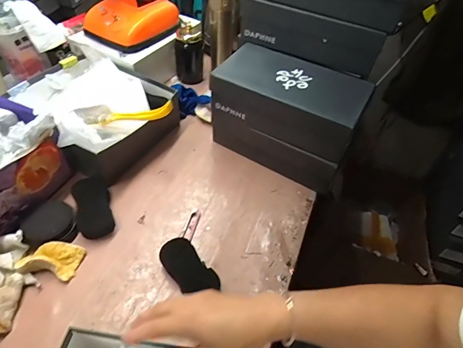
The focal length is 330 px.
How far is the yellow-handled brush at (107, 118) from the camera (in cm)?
69.4
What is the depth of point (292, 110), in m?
0.65
